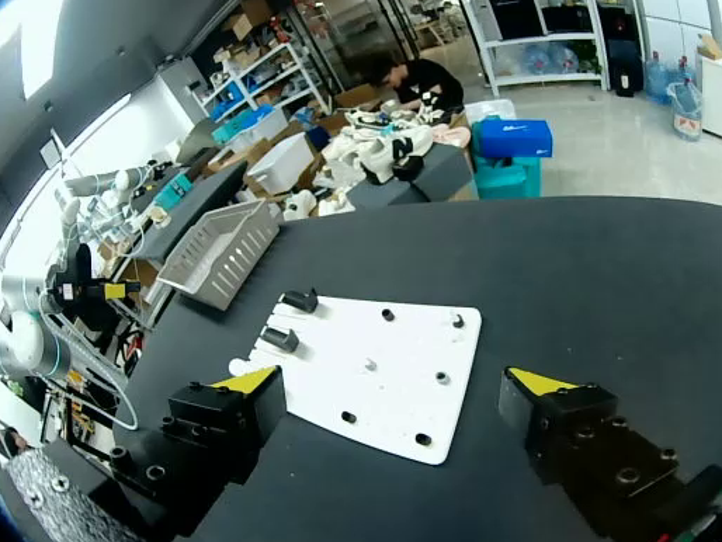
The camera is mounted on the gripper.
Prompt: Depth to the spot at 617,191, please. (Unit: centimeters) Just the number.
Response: 107.1

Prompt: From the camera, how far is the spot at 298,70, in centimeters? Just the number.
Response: 301.8

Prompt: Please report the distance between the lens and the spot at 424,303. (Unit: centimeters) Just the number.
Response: 32.8

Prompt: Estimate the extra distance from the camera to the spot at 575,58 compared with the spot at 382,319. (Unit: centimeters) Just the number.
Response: 132.7

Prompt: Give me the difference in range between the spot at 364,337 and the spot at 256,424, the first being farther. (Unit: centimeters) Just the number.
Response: 25.0

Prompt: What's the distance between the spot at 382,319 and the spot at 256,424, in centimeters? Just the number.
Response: 26.1

